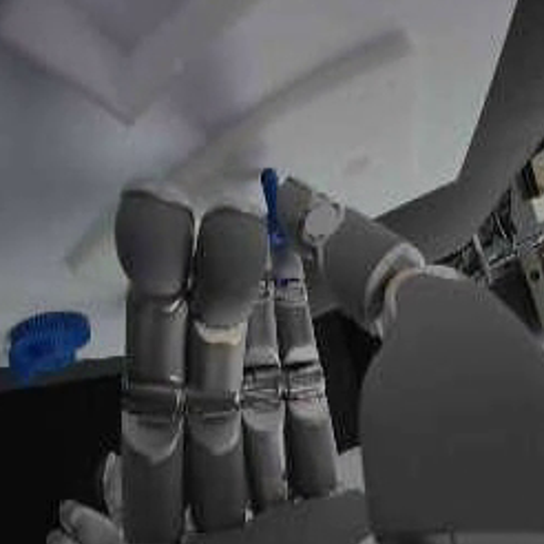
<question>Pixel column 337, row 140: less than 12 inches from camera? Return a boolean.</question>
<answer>True</answer>
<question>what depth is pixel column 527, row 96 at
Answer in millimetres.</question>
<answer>137 millimetres</answer>
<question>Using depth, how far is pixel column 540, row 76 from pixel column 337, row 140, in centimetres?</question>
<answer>13.6 centimetres</answer>
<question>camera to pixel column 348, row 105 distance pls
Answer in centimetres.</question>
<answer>11.9 centimetres</answer>
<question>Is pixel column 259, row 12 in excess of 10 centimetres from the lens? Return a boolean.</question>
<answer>False</answer>
